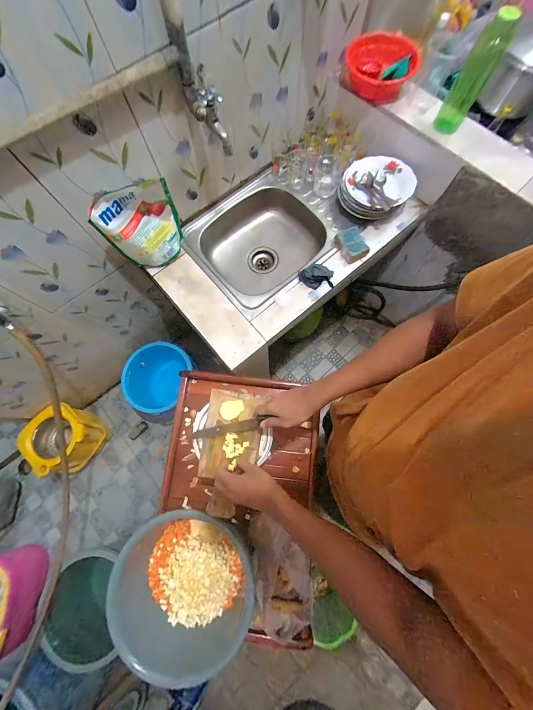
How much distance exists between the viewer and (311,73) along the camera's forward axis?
0.793 meters

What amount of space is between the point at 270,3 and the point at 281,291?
1.933ft

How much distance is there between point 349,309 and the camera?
153.5 cm

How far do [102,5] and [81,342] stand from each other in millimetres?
888

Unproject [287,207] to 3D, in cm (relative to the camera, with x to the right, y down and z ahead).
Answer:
(7.7, -53.4, 97.0)

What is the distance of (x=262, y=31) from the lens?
0.591 meters

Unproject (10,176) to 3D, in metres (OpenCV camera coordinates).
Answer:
(-0.500, -0.348, 0.525)

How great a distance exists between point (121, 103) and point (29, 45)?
148 mm

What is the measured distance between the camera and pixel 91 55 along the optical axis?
46.8cm

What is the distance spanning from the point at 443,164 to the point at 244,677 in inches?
78.23

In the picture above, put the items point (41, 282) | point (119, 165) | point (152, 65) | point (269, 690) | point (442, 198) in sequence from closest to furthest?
point (152, 65) → point (119, 165) → point (41, 282) → point (442, 198) → point (269, 690)

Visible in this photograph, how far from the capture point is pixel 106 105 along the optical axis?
0.521 meters

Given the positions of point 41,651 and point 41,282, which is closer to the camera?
point 41,282

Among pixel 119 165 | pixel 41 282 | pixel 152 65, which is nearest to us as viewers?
pixel 152 65

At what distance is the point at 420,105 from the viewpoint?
2.718ft

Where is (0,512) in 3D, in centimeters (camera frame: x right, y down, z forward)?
(-121.7, 72.0, 122.7)

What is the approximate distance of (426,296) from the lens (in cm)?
115.5

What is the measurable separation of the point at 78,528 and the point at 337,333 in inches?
66.26

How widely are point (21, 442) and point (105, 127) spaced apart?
1.261 m

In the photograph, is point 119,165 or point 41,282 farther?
point 41,282

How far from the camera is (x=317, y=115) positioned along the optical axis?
35.84 inches

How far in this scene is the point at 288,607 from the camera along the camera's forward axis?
633mm
